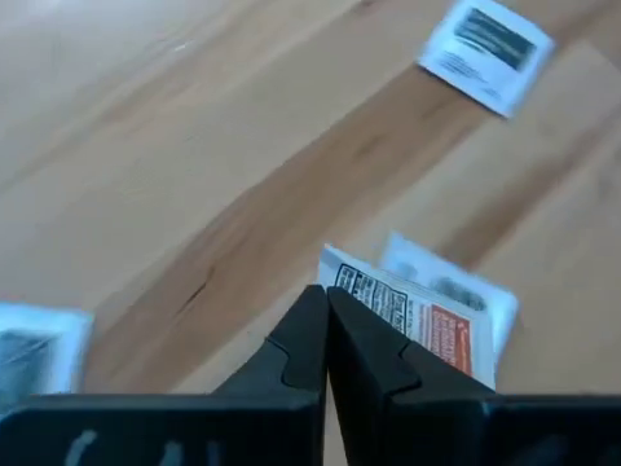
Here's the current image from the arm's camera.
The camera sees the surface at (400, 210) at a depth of 0.20 metres.
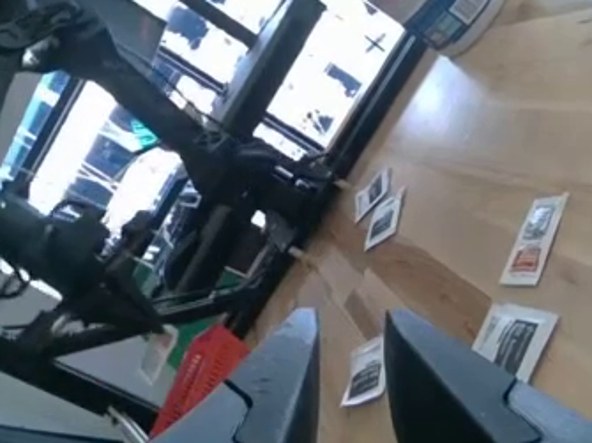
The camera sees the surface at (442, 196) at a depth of 0.48 metres.
